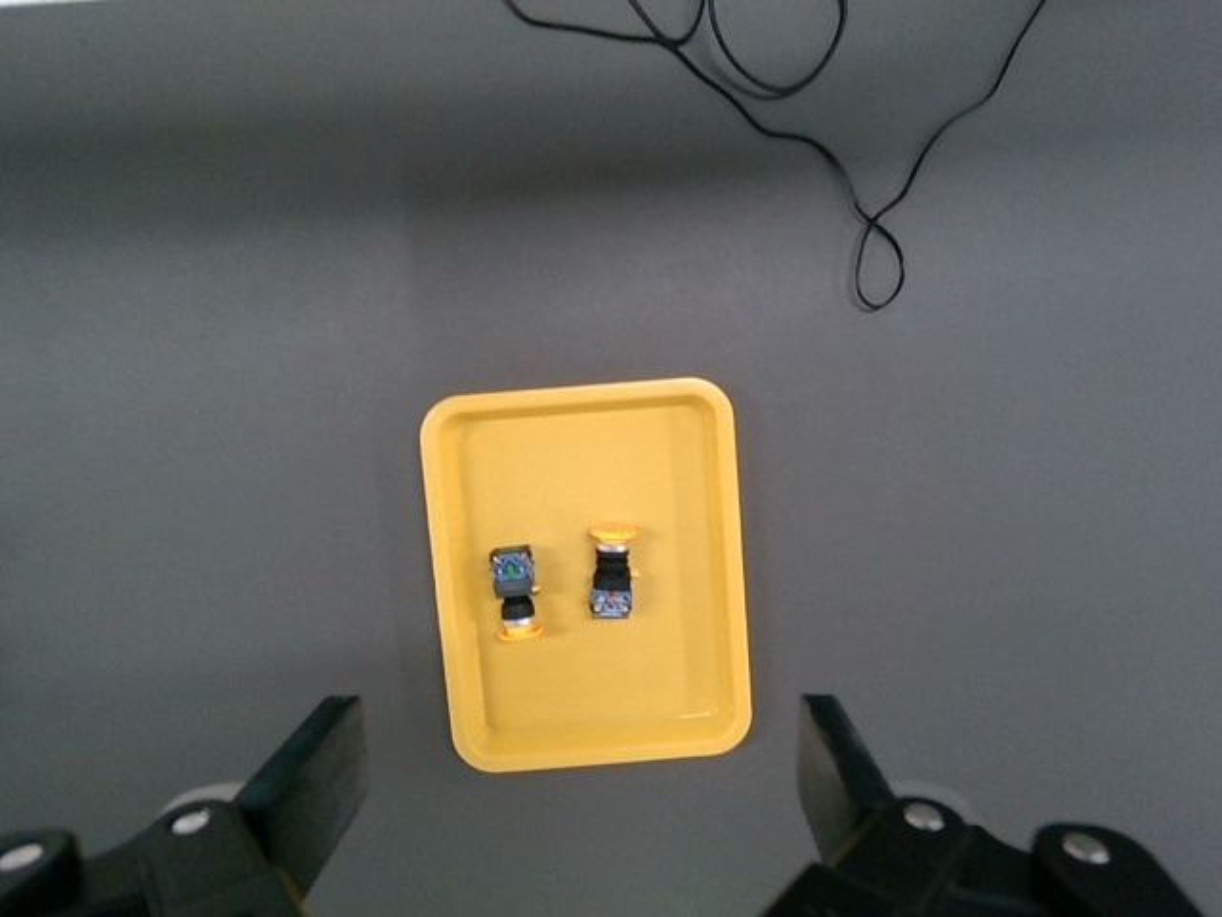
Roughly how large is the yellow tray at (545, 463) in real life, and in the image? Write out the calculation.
Actual span ≈ 33.3 cm
Edge pixels: (573, 389), (602, 762)
Span in the image = √((602 − 573)² + (762 − 389)²) = 374 px
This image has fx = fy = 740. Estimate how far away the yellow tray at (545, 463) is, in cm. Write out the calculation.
Depth = focal length × actual span / span in the image = 740 × 33.3 / 374 = 65.9 cm
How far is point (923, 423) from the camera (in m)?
0.657
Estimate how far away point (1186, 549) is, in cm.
67.1
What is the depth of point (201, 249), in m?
0.635
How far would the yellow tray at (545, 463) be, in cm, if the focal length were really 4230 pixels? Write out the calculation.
Depth = focal length × actual span / span in the image = 4230 × 33.3 / 374 = 376.6 cm
